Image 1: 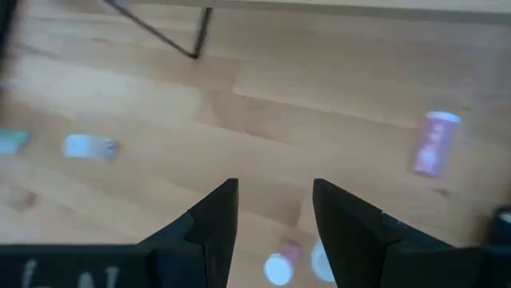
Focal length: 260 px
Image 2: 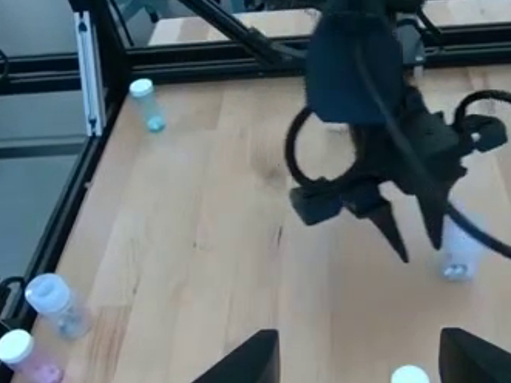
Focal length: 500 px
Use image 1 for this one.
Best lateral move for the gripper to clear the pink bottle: left.
